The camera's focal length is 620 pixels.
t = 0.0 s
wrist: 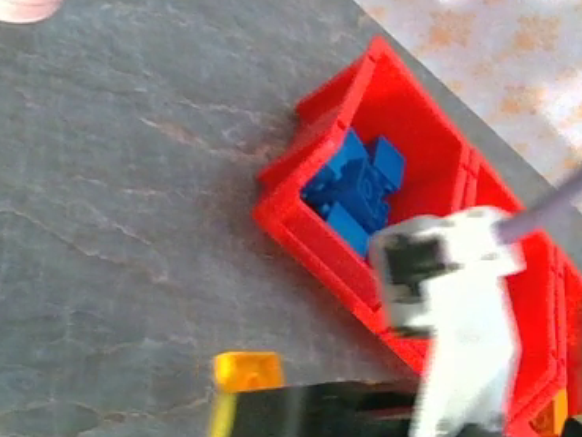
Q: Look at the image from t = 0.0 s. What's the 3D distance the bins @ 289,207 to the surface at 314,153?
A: 1.4 inches
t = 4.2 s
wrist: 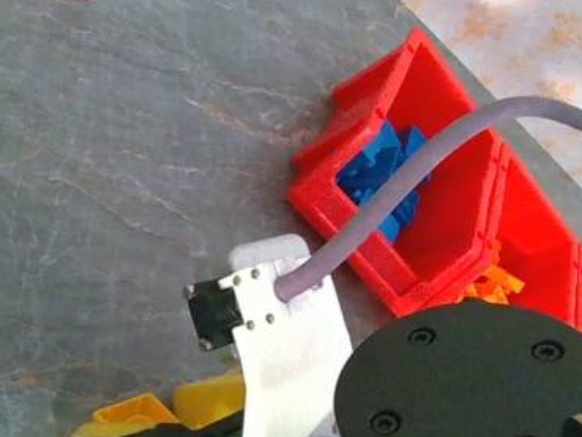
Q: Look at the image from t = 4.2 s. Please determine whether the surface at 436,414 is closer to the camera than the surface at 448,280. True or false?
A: true
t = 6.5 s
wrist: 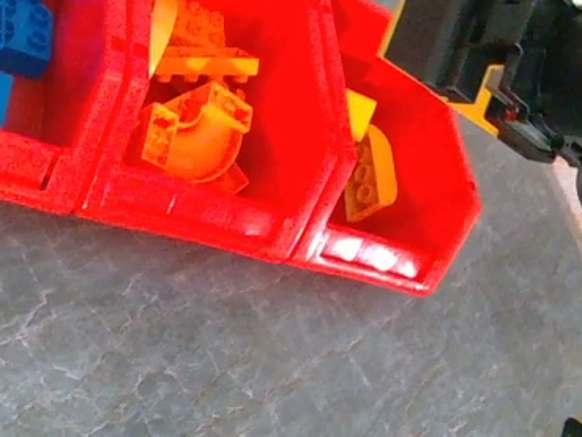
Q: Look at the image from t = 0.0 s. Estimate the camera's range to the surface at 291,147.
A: 17.3 inches
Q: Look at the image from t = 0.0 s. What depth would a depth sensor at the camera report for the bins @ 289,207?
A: 14.7 inches
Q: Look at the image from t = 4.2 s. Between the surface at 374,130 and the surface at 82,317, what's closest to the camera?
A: the surface at 82,317
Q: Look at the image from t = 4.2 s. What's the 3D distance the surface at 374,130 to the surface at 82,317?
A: 8.1 inches
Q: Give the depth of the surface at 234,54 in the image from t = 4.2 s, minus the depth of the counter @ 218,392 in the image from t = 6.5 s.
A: 5.0 inches
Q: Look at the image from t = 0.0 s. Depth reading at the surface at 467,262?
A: 8.4 inches
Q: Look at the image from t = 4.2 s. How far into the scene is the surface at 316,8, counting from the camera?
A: 21.3 inches
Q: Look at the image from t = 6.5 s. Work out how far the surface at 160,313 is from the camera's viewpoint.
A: 12.2 inches
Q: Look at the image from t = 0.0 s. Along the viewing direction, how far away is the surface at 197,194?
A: 15.2 inches
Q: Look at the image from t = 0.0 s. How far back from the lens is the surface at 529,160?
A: 32.8 inches
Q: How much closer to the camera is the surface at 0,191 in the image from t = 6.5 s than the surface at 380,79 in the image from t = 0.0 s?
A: 9.0 inches
